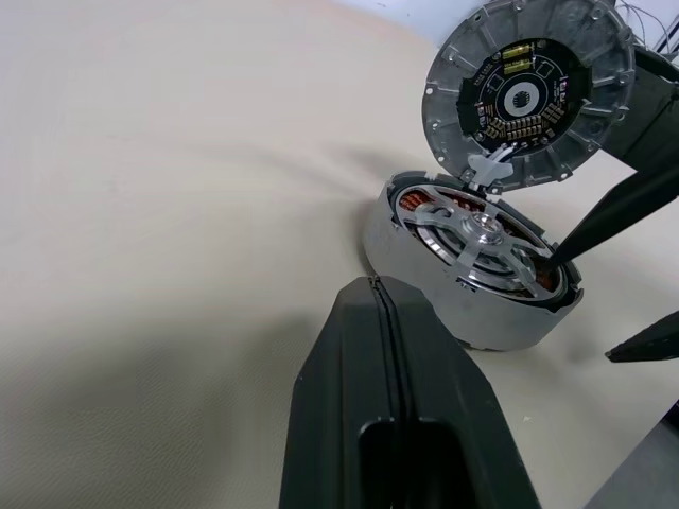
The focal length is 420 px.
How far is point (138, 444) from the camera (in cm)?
10.0
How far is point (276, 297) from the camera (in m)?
0.153
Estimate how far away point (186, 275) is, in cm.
14.5
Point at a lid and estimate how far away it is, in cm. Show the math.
Location: (532, 79)
Opposite edges: (423, 97), (629, 97)
Apparent size = 629 - 423 = 206 px
Real size ~ 8.3 cm
Depth = focal length * real size / apparent size = 420 * 8.3 / 206 = 16.9 cm
